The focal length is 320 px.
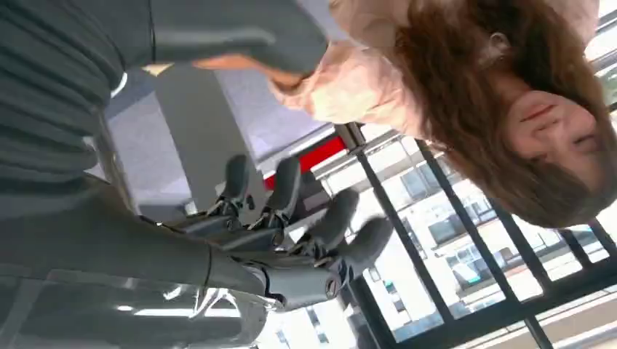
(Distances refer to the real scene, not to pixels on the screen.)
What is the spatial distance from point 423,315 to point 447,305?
0.259 meters

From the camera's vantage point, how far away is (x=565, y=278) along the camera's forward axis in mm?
2769

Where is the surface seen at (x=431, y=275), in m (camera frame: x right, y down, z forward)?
(1.214, 0.975, 3.108)

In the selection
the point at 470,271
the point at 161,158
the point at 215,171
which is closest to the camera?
the point at 215,171

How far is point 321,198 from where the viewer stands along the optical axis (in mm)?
913

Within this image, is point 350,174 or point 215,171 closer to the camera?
point 215,171

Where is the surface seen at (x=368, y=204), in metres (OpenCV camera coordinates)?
(0.647, 0.302, 3.460)

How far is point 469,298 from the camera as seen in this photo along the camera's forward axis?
2964 millimetres

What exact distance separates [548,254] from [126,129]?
363.5 cm

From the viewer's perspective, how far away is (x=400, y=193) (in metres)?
3.384

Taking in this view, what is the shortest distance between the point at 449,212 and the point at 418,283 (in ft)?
2.585

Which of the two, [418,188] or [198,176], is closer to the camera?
[198,176]

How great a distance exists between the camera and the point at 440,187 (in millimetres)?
3281

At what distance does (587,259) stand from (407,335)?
5.766 feet

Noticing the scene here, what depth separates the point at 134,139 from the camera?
2083mm

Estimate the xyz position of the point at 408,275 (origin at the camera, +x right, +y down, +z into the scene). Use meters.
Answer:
(1.001, 1.000, 3.170)

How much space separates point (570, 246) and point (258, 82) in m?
3.105

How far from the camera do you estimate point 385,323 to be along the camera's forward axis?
10.228ft

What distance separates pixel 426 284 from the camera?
3.090 meters

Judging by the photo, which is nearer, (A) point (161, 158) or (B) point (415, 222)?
(A) point (161, 158)

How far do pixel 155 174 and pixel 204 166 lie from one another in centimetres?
198.6

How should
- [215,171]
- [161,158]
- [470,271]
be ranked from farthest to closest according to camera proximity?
[470,271], [161,158], [215,171]

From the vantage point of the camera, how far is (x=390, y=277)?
3215 millimetres
